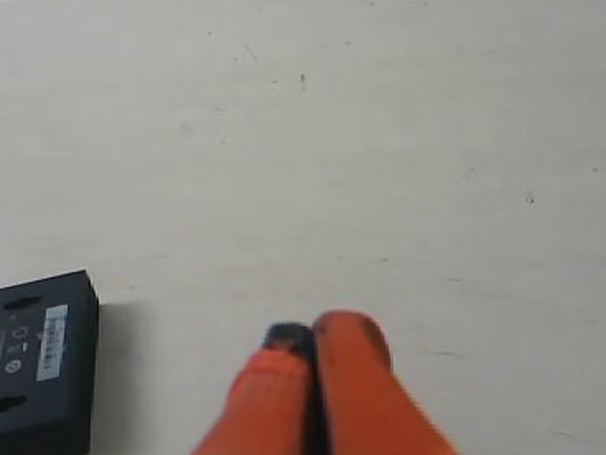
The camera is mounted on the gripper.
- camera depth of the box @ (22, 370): 33.8 centimeters.
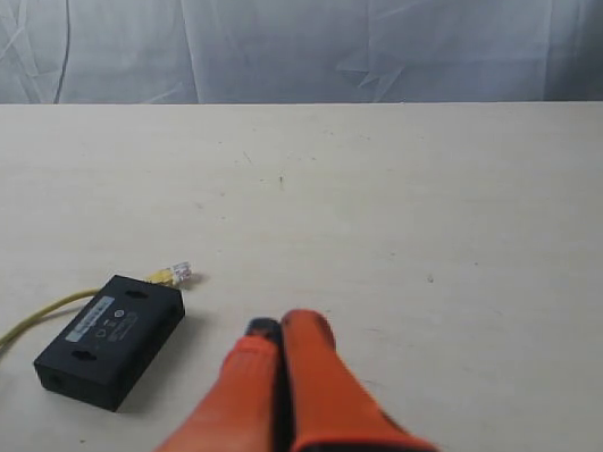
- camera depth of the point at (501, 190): 50.6 centimeters.
